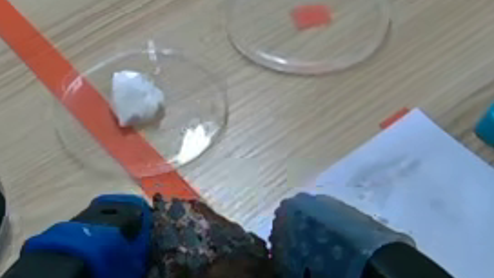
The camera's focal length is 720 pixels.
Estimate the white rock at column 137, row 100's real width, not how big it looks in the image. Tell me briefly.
Best guess: 0.026 m.
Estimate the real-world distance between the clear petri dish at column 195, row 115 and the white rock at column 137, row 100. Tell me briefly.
Estimated: 0.032 m.
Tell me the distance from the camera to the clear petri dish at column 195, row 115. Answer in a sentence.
The camera is 0.377 m from the clear petri dish at column 195, row 115.
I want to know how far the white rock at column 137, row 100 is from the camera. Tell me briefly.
Maybe 0.371 m.
